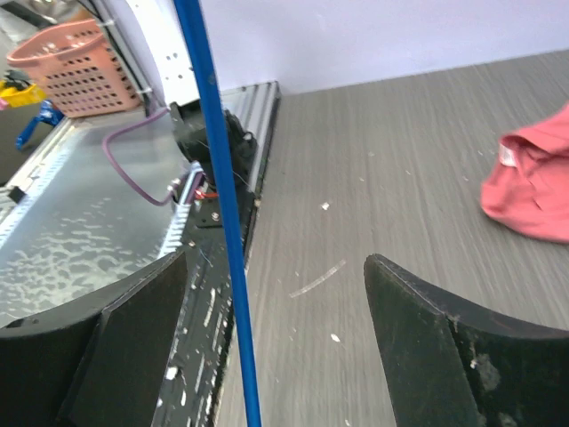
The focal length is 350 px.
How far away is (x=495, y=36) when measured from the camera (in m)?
0.637

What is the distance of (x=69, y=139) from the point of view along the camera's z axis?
83.3cm

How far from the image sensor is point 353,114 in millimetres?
622

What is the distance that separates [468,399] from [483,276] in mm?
352

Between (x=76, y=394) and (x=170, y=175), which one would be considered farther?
(x=170, y=175)

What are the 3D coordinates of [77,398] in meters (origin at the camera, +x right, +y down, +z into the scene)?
(-0.042, 0.037, 0.071)

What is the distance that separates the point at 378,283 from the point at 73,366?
98mm

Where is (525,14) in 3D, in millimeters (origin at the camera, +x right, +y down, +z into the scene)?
(431, -355, 606)

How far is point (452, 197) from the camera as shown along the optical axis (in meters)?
0.448

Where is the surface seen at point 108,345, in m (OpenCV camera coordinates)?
(-0.041, 0.030, 0.082)

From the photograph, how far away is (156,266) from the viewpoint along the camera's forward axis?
0.122m

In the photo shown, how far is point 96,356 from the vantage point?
0.077 meters

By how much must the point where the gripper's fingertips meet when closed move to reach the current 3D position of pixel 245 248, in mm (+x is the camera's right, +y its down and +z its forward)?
(-45, 25, 333)

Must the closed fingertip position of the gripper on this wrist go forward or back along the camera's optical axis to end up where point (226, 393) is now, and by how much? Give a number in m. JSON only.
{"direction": "forward", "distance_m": 0.206}

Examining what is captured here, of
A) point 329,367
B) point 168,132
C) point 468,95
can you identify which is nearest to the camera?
point 329,367

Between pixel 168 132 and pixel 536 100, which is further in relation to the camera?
pixel 168 132

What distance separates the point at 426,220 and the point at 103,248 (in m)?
0.474

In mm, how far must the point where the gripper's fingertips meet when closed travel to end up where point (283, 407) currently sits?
248

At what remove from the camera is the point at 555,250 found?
369mm

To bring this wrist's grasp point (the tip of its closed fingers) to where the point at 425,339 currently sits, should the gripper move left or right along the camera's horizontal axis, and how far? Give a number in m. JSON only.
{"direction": "right", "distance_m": 0.039}

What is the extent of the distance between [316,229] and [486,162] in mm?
251

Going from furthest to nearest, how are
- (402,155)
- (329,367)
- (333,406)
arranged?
(402,155) > (329,367) > (333,406)

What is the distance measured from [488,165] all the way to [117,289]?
501 mm

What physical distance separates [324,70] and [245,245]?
440 mm

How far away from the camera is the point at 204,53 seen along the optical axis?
0.133 metres

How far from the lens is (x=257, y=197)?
54.1 cm

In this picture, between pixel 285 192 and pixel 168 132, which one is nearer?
pixel 285 192
